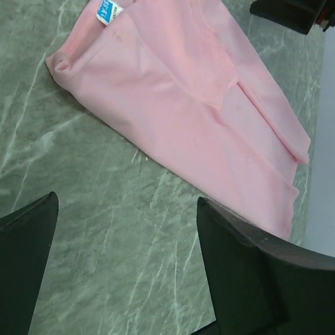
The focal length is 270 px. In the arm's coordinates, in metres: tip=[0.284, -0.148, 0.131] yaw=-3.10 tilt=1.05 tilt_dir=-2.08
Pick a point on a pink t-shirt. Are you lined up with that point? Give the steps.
Pink t-shirt: at (194, 91)
Going straight down, the gripper lands at: (38, 184)
Gap right in the picture ≈ 0.208 m
Gap up in the picture ≈ 0.112 m
Picture right, in the arm's axes = (cos(yaw), sin(yaw)) = (cos(-3.10), sin(-3.10)) = (-0.999, -0.042)
Picture up, in the arm's axes = (-sin(yaw), cos(yaw)) = (0.042, -0.999)
Move = gap right × picture right + gap up × picture up = 0.208 × (-0.999, -0.042) + 0.112 × (0.042, -0.999) = (-0.203, -0.121) m
Goal = tip + move = (0.284, -0.148) + (-0.203, -0.121) = (0.081, -0.269) m
Distance to move = √((-0.203)² + (-0.121)²) = 0.236 m
Lined up (within 0.02 m)? 0.236 ≥ 0.02, so no
